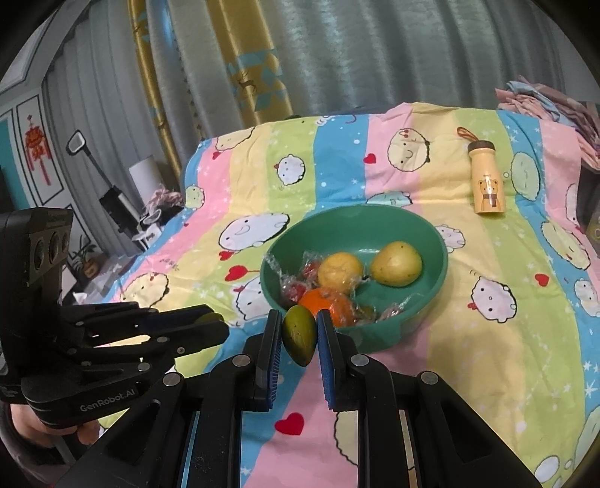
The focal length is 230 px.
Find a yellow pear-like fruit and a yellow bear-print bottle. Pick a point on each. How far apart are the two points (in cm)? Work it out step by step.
Yellow pear-like fruit: at (340, 271), depth ≈ 26.9 cm
Yellow bear-print bottle: at (486, 180), depth ≈ 30.0 cm
Gap across the image ≈ 33.2 cm
Depth gap = 30.0 - 26.9 = 3.1 cm
Total distance = √(gap across the image² + depth gap²) = √(33.2² + 3.1²) = 33.3 cm
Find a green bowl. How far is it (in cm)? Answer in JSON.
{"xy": [357, 229], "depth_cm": 32.8}
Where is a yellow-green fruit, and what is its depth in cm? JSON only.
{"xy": [396, 265], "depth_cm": 25.3}
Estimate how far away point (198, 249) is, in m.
0.496
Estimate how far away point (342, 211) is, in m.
0.324
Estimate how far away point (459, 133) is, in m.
0.339
